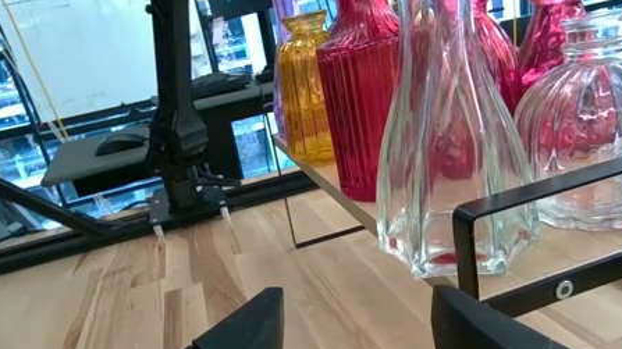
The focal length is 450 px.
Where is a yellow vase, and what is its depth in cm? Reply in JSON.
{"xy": [311, 148], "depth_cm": 36.6}
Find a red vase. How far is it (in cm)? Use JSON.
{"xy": [359, 50], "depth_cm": 23.4}
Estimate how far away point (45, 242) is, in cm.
73.4
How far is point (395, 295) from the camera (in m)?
0.437
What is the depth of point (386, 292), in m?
0.445
